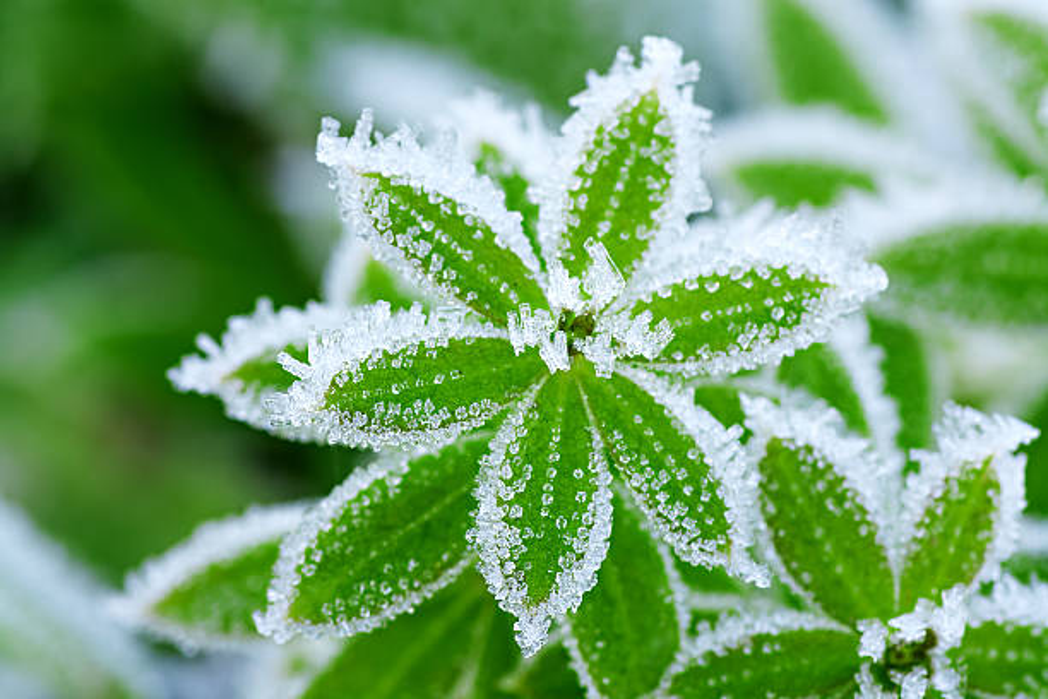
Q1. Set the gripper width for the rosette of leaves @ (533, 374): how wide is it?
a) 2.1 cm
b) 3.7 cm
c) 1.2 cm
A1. b) 3.7 cm

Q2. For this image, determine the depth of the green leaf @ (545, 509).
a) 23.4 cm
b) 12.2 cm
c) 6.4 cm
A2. b) 12.2 cm

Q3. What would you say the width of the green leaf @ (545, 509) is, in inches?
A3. 0.3 in

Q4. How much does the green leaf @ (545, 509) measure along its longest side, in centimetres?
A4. 1.7 cm

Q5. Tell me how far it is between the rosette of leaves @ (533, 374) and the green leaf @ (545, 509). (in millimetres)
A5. 9 mm

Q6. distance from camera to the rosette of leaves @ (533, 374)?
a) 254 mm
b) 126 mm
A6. b) 126 mm

